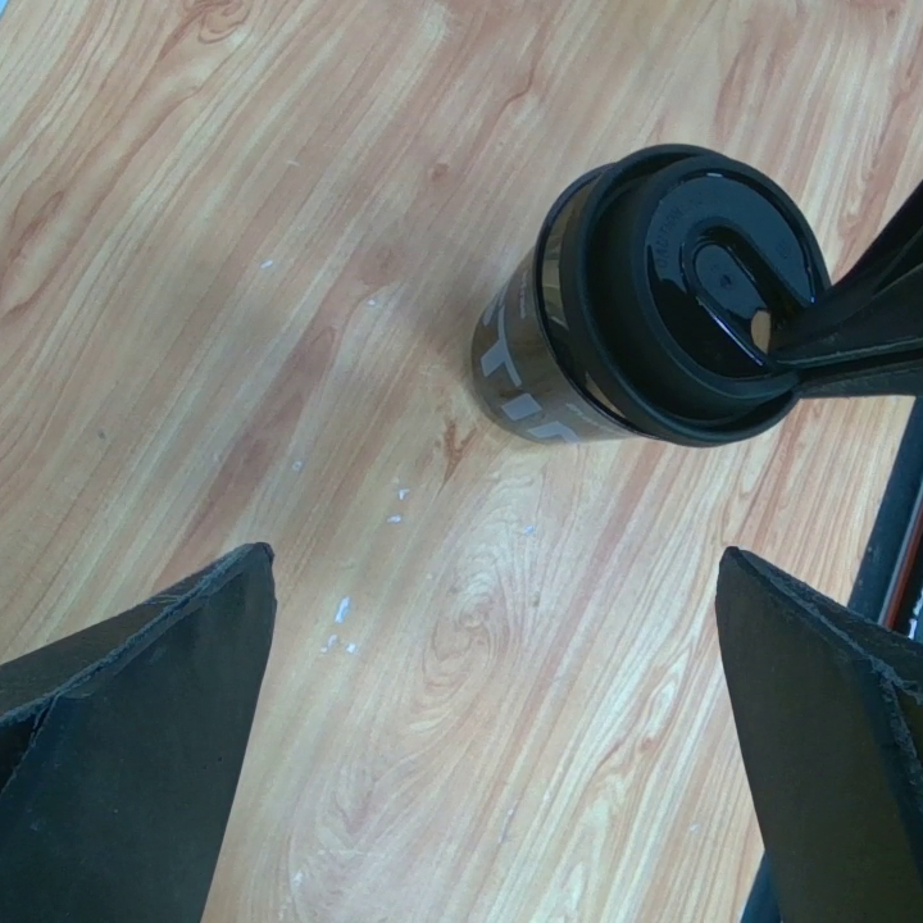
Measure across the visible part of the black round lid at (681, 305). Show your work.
Real span ≈ 8.1 cm
Opposite edges: (646, 431), (724, 157)
Span in the image = √((724 − 646)² + (431 − 157)²) = 285 px
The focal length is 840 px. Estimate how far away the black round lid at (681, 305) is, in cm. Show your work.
Distance from the camera = focal length × real span ÷ span in the image = 840 × 8.1 ÷ 285 = 23.9 cm
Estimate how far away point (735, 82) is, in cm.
40.5
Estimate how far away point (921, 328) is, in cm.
18.0
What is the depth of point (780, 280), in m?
0.24
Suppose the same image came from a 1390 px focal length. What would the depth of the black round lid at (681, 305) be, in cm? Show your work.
Distance from the camera = focal length × real span ÷ span in the image = 1390 × 8.1 ÷ 285 = 39.5 cm
